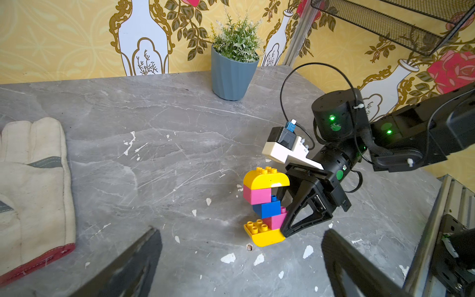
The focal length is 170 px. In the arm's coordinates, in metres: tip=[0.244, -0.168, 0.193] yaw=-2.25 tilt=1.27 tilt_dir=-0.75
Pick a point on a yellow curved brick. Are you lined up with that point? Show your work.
Yellow curved brick: at (259, 178)
Spot straight below the gripper: (207, 286)
Offset right in the image: about 0.045 m
Offset up in the image: about 0.091 m
Image right, in the arm's axes = (cos(yaw), sin(yaw)) = (cos(-2.25), sin(-2.25)) = (-0.628, -0.778)
Image up, in the arm's axes = (-sin(yaw), cos(yaw)) = (0.778, -0.628)
Move = offset right * image right + offset up * image up = 0.045 * (-0.628, -0.778) + 0.091 * (0.778, -0.628) = (0.043, -0.092) m
Target = tip + move = (0.244, -0.168) + (0.043, -0.092) = (0.287, -0.260) m
Distance to move = sqrt(0.043^2 + (-0.092)^2) = 0.102 m
Lined up (within 0.02 m)? 0.102 >= 0.02, so no
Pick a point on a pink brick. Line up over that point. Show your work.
Pink brick: at (256, 196)
Spot straight below the gripper: (207, 286)
Offset right in the image: about 0.045 m
Offset up in the image: about 0.078 m
Image right, in the arm's axes = (cos(yaw), sin(yaw)) = (cos(-2.25), sin(-2.25)) = (-0.628, -0.778)
Image up, in the arm's axes = (-sin(yaw), cos(yaw)) = (0.778, -0.628)
Move = offset right * image right + offset up * image up = 0.045 * (-0.628, -0.778) + 0.078 * (0.778, -0.628) = (0.032, -0.084) m
Target = tip + move = (0.244, -0.168) + (0.032, -0.084) = (0.276, -0.252) m
Distance to move = sqrt(0.032^2 + (-0.084)^2) = 0.090 m
Lined up already (within 0.02 m)? 0.090 >= 0.02, so no
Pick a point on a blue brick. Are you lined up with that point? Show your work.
Blue brick: at (268, 209)
Spot straight below the gripper: (207, 286)
Offset right in the image: about 0.067 m
Offset up in the image: about 0.072 m
Image right, in the arm's axes = (cos(yaw), sin(yaw)) = (cos(-2.25), sin(-2.25)) = (-0.628, -0.778)
Image up, in the arm's axes = (-sin(yaw), cos(yaw)) = (0.778, -0.628)
Move = offset right * image right + offset up * image up = 0.067 * (-0.628, -0.778) + 0.072 * (0.778, -0.628) = (0.014, -0.097) m
Target = tip + move = (0.244, -0.168) + (0.014, -0.097) = (0.258, -0.265) m
Distance to move = sqrt(0.014^2 + (-0.097)^2) = 0.098 m
Lined up (within 0.02 m)? 0.098 >= 0.02, so no
